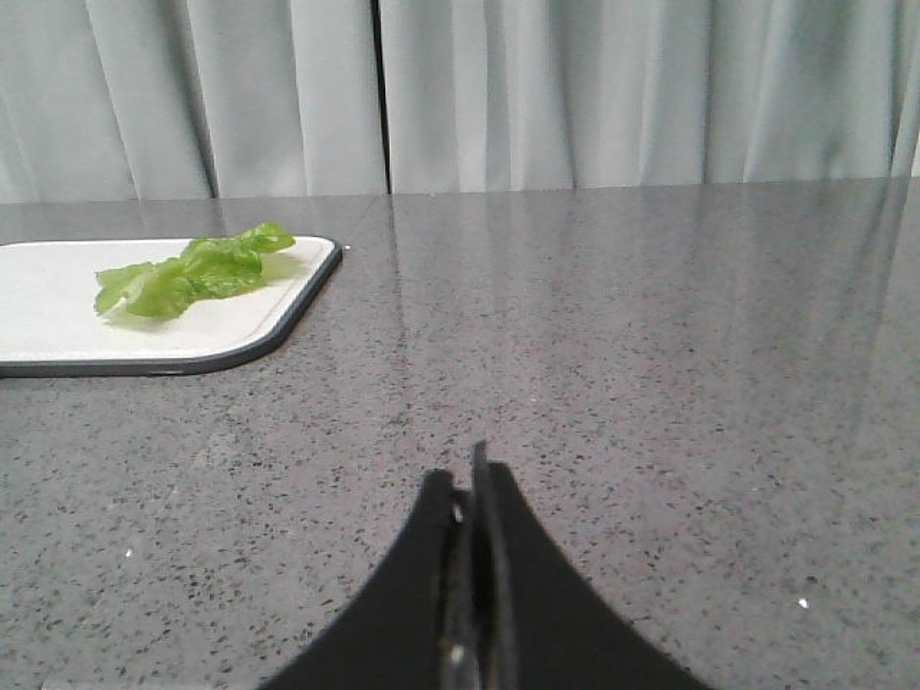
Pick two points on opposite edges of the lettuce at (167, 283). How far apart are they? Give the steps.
Real size: about 13.5 cm
Edges: (95, 308), (294, 241)
Size in the image = sqrt((294 - 95)^2 + (308 - 241)^2) = 210 px
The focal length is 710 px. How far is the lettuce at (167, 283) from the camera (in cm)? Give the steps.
Depth = focal length * real size / size in the image = 710 * 13.5 / 210 = 45.6 cm
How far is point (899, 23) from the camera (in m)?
0.674
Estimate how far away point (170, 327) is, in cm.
42.8
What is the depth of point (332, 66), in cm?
72.3
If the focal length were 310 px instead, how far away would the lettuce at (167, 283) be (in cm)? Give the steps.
Depth = focal length * real size / size in the image = 310 * 13.5 / 210 = 19.9 cm
